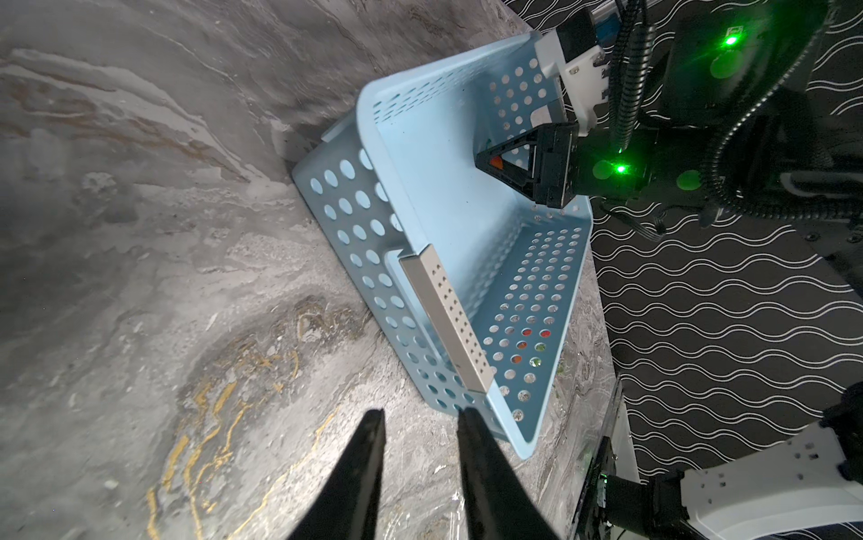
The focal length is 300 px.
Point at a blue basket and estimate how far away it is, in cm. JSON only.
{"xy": [393, 188], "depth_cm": 12.2}
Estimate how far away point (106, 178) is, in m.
0.120
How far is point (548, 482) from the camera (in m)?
0.385
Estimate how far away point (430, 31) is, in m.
0.302
